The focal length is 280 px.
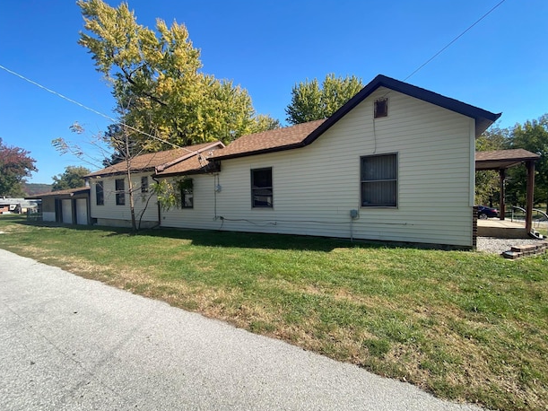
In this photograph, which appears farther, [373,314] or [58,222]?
[58,222]

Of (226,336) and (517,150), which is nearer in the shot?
(226,336)

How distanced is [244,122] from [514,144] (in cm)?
3044

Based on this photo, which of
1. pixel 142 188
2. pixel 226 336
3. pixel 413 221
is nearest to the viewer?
pixel 226 336

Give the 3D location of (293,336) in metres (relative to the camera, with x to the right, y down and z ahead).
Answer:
(0.22, 1.47, 3.11)

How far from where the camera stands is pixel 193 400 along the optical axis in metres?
2.18

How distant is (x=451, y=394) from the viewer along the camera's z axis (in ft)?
7.11

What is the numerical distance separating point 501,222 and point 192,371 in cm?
1244

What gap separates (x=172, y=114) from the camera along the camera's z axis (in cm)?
2325

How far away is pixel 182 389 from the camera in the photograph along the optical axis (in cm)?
233

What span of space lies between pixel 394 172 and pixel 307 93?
22296mm

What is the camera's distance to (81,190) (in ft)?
67.7

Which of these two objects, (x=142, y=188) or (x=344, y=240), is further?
(x=142, y=188)

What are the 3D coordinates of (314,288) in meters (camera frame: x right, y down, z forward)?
(0.67, 1.38, 4.58)

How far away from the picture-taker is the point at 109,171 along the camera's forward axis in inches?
682

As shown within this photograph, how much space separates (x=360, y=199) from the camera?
337 inches

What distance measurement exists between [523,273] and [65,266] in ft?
32.5

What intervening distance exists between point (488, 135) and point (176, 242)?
42.2 metres

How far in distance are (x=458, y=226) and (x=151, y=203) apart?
14279mm

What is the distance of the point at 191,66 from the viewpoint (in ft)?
79.7

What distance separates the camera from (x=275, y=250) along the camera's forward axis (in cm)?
772

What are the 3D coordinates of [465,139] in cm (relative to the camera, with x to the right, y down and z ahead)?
(484, -167, 697)

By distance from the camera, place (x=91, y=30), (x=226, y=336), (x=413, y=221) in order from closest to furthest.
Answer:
(x=226, y=336)
(x=413, y=221)
(x=91, y=30)
